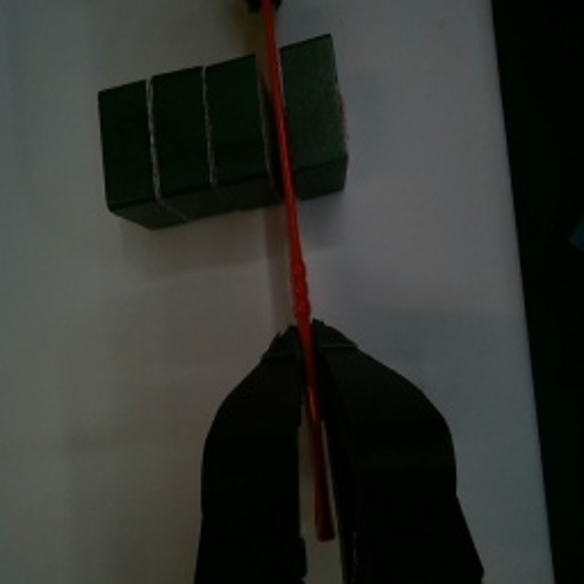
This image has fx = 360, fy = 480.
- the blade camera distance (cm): 13.0
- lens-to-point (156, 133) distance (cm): 13.1
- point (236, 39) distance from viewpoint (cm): 17.4
